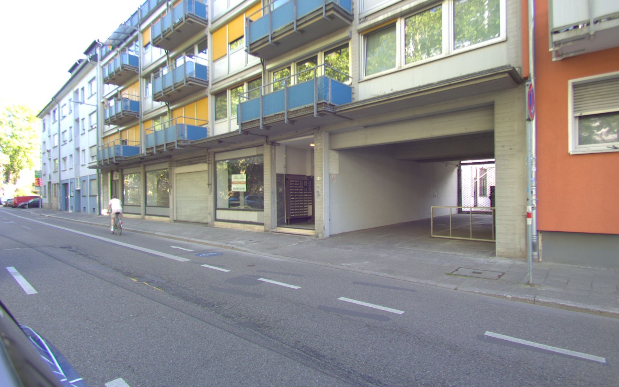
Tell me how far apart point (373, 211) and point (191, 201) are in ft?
29.8

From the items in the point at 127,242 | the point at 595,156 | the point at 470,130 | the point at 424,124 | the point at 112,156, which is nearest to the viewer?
the point at 595,156

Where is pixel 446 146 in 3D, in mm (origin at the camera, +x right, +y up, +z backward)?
(5603, 1749, -12692)

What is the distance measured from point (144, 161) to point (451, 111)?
1772cm

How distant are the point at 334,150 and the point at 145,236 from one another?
8.78 m

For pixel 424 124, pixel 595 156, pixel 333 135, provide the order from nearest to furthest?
pixel 595 156
pixel 424 124
pixel 333 135

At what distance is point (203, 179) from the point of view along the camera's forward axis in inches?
605

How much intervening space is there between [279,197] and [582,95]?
8982 millimetres

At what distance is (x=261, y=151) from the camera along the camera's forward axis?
1252cm

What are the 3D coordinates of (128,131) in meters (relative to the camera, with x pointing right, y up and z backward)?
(-12.09, 4.08, -22.05)

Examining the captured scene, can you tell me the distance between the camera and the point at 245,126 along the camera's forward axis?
35.7ft

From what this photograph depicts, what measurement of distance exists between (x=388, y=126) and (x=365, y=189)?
3440 millimetres

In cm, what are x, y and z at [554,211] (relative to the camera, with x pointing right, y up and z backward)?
(479, -35, -618)

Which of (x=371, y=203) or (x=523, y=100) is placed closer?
(x=523, y=100)

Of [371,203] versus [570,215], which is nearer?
[570,215]

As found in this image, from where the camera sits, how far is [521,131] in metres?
6.68

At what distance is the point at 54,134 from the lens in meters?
38.7

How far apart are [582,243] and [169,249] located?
1018 centimetres

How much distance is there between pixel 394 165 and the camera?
555 inches

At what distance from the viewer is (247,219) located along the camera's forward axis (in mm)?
13133

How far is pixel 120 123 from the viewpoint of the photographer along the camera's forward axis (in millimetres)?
21775

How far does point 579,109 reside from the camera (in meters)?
6.17

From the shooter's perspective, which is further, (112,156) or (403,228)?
(112,156)
